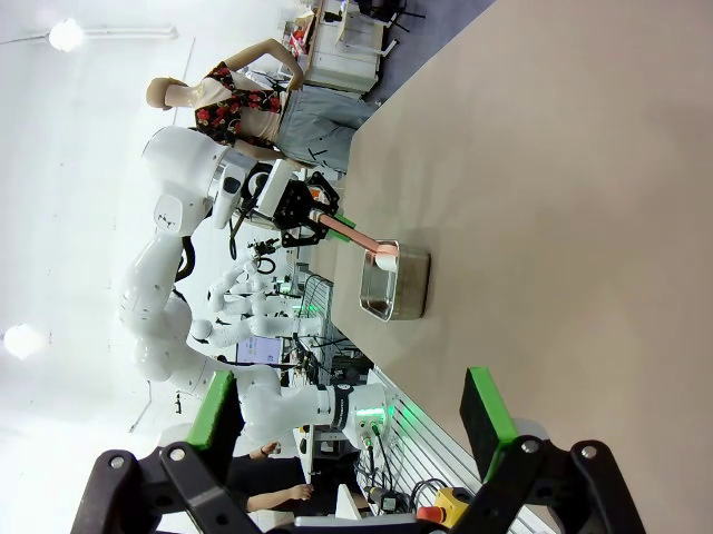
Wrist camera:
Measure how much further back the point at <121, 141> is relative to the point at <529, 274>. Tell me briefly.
Approximately 397.1 centimeters.
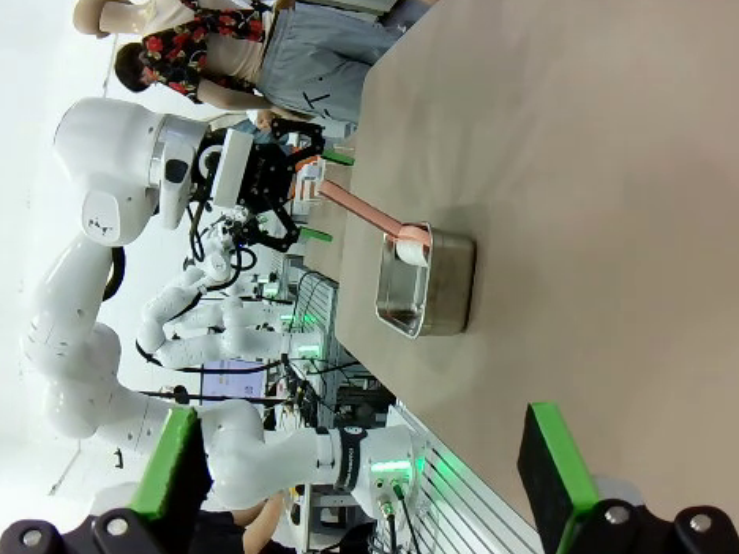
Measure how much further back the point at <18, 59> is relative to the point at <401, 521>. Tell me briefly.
Approximately 320.1 centimeters.
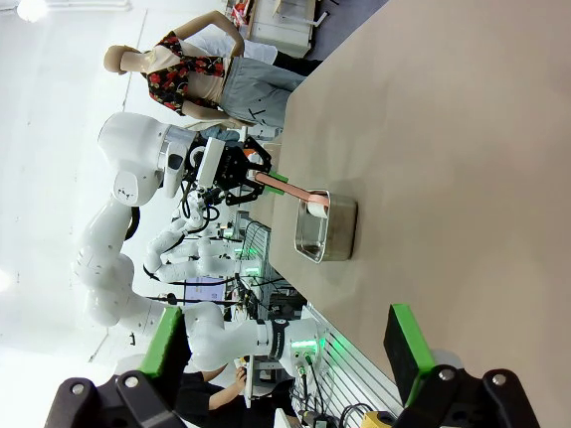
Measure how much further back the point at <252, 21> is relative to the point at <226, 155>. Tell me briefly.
Approximately 315.1 centimeters.
